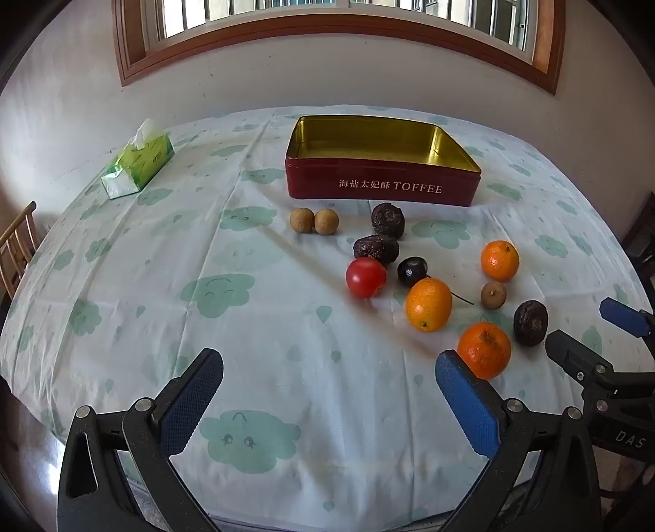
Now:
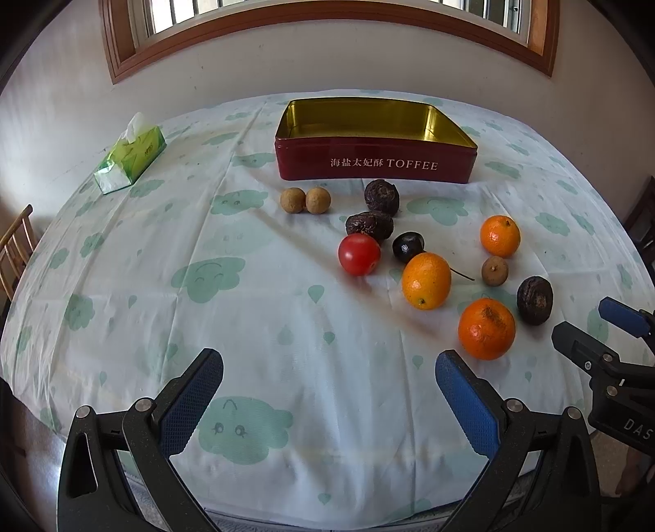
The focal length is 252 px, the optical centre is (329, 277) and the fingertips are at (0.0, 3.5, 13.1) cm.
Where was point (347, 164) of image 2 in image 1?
[355, 186]
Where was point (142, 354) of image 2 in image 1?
[150, 364]
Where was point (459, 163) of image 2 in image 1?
[463, 187]
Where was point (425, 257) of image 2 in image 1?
[428, 282]
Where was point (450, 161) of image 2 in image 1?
[454, 184]
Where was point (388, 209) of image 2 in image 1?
[394, 233]
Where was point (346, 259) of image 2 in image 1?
[354, 282]
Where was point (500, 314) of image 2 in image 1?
[497, 337]
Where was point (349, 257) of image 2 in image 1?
[356, 280]
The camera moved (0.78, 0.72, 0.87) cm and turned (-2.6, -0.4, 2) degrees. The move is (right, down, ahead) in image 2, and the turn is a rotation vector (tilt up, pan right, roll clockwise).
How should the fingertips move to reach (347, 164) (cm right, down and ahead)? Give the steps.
Match in image 1: (355, 186)
Lens distortion: small
Without the rotation = (355, 186) rotated by (2.6, 0.4, -2) degrees = (354, 172)
Shift in y = 172 - 164 = 8 px, too small to triangulate
Depth ≈ 25.2 cm
Right of the camera ≈ 1.9 cm
Down from the camera ≈ -12.1 cm
From the fingertips = (right, down, depth) - fingertips = (1.9, -12.1, 25.2) - (0.0, 3.5, 13.1) = (1.9, -15.6, 12.1) cm
Is that point where the fingertips would close? no
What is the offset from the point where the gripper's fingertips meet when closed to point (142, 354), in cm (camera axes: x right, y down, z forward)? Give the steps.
Match in image 1: (150, 364)
Lens distortion: too large to triangulate
Depth ≈ 15.2 cm
Right of the camera ≈ -14.8 cm
Down from the camera ≈ 6.1 cm
From the fingertips = (right, down, depth) - fingertips = (-14.8, 6.1, 15.2) - (0.0, 3.5, 13.1) = (-14.8, 2.6, 2.1) cm
Is that point where the fingertips would close? no
